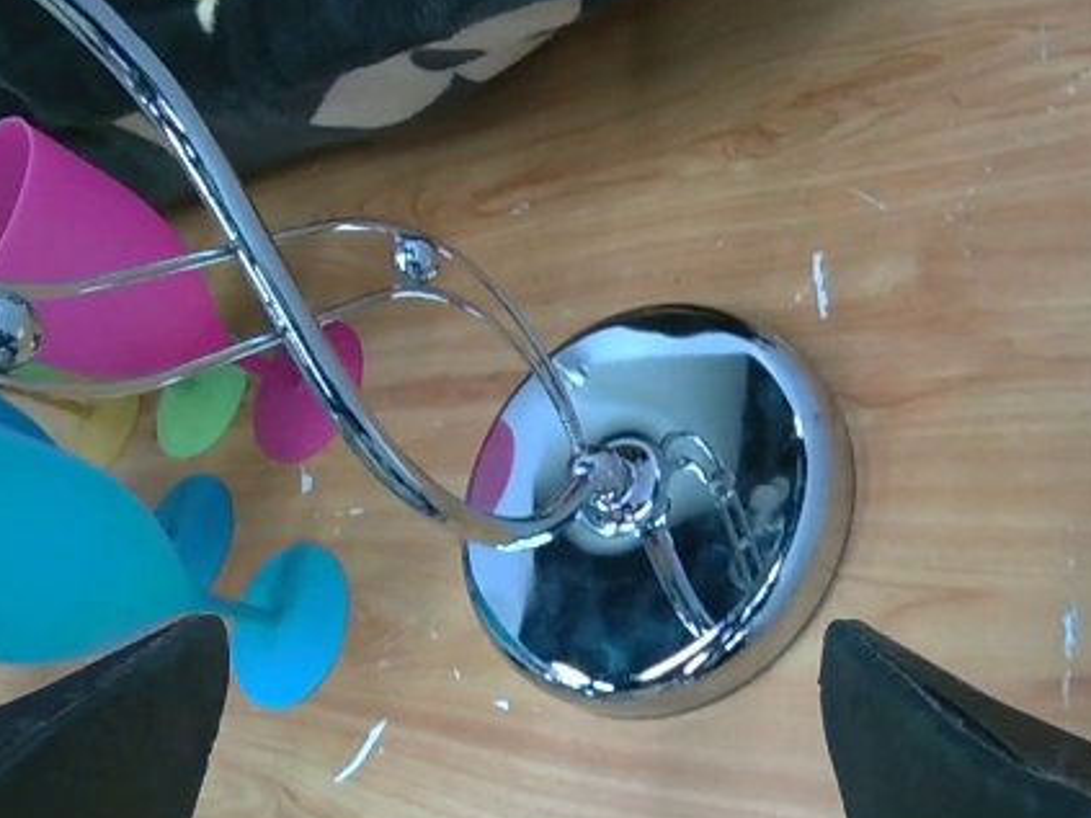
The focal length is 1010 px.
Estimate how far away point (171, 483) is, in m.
0.537
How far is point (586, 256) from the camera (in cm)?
41.3
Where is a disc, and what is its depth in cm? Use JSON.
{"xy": [658, 602], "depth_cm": 32.1}
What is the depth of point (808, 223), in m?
0.356
